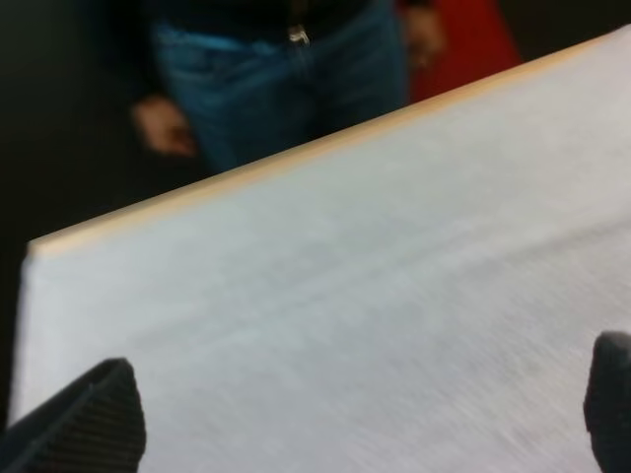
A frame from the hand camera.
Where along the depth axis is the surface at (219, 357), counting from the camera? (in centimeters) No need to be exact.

59 cm

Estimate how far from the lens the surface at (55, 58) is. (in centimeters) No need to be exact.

112 cm

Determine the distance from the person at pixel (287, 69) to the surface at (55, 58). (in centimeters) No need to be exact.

53 cm

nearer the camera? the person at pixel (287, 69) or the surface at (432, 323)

the surface at (432, 323)

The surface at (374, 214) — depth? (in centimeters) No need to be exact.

72 cm

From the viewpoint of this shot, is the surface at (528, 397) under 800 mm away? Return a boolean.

true

